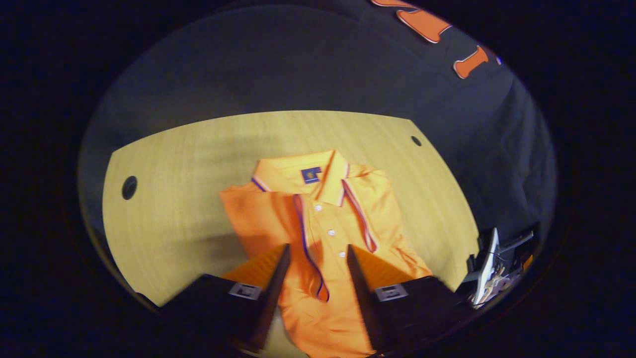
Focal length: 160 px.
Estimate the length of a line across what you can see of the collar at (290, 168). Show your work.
Real size ≈ 15.9 cm
Edge pixels: (259, 162), (342, 179)
Apparent size = √((342 − 259)² + (179 − 162)²) = 85 px
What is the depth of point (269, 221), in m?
0.221
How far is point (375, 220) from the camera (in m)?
0.272
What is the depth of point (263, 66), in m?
0.214
